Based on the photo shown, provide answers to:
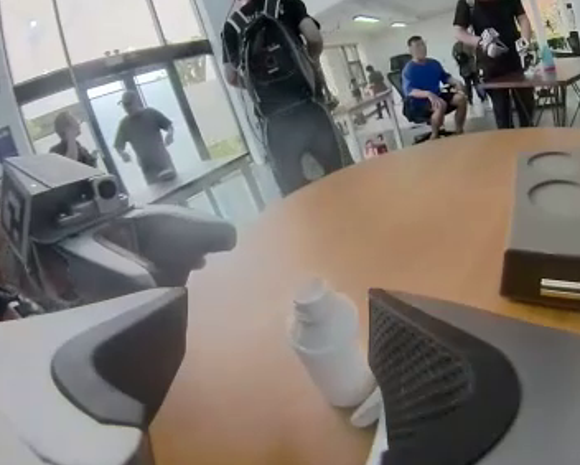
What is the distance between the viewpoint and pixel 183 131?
511.5cm

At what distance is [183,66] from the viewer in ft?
15.313

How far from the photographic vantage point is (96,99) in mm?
3648

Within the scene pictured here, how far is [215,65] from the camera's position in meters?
5.168

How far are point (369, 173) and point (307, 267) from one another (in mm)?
462

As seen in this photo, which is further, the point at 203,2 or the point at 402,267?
the point at 203,2

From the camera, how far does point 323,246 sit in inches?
22.32

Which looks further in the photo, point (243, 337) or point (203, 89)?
point (203, 89)

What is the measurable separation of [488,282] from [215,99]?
21.322 ft

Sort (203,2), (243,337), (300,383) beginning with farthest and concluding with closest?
1. (203,2)
2. (243,337)
3. (300,383)

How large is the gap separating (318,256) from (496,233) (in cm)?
35.0

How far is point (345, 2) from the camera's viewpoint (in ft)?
13.005

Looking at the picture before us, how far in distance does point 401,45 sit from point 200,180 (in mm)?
10257

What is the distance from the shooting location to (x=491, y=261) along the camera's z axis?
354 millimetres

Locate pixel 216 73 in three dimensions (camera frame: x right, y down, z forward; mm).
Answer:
(-1888, -3964, 5266)

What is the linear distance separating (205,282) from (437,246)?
19.90 inches

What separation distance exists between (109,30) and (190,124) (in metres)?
2.829

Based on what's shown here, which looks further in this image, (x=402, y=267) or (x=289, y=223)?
(x=289, y=223)

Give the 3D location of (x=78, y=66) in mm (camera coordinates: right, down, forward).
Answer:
(-4217, -2969, 3179)

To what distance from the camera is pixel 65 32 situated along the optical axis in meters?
2.731

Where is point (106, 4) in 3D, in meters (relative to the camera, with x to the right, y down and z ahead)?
(-4.012, -4.591, 3.031)

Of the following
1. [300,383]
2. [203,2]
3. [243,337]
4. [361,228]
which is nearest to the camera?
[300,383]

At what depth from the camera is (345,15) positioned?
4.917 metres
